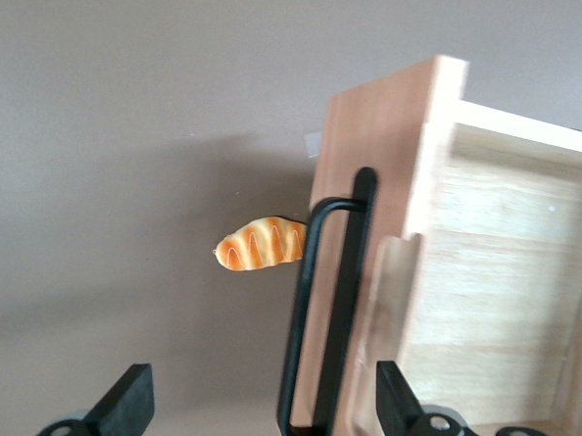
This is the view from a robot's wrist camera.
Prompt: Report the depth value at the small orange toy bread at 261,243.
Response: 0.458 meters

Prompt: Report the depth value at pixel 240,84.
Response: 0.458 meters

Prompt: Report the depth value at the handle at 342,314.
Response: 0.233 meters

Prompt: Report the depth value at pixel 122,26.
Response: 0.415 meters

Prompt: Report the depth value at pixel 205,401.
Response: 0.503 meters

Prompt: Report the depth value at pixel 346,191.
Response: 0.260 meters

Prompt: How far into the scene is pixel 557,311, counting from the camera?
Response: 0.378 meters

